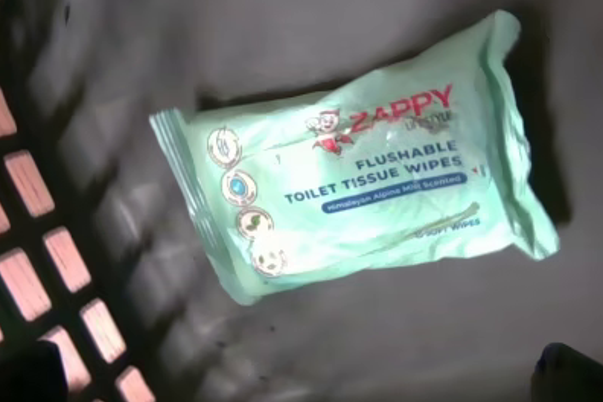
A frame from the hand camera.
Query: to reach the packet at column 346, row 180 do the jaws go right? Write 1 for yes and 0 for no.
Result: 1
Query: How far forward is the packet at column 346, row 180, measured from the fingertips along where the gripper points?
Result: 8.1 centimeters
